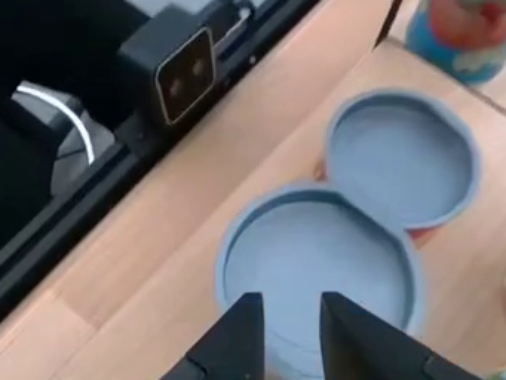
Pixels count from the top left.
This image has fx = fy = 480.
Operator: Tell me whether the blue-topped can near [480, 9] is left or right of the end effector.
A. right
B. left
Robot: A
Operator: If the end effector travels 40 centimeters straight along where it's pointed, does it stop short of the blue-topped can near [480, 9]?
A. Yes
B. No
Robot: B
